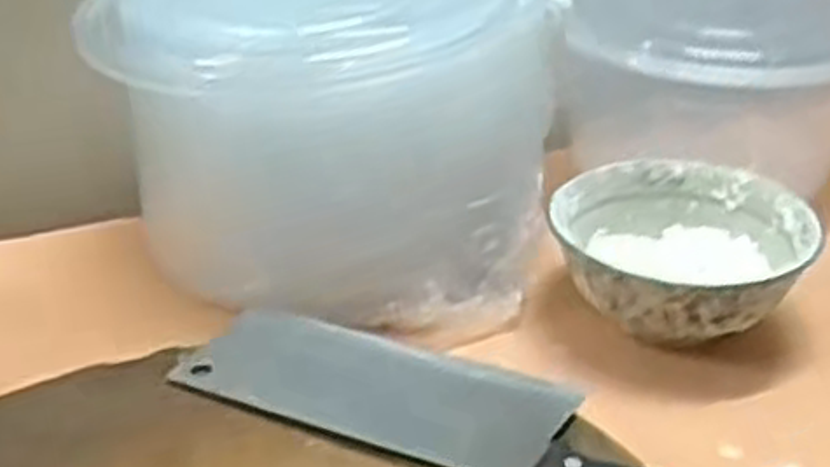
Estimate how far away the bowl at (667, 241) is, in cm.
67.1
